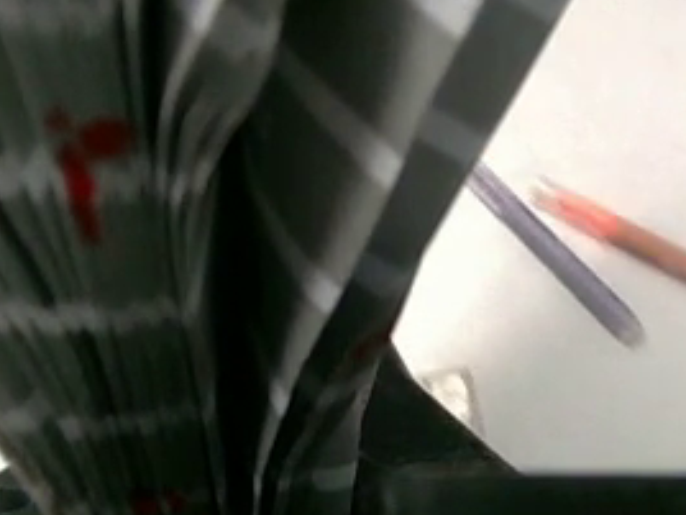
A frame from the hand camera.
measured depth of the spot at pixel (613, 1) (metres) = 0.514
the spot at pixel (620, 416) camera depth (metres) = 0.426
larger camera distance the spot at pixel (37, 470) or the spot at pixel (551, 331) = spot at pixel (551, 331)
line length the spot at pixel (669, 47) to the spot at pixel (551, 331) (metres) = 0.166
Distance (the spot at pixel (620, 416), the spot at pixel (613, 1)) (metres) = 0.218
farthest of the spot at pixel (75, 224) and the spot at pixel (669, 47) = spot at pixel (669, 47)
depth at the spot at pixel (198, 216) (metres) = 0.059
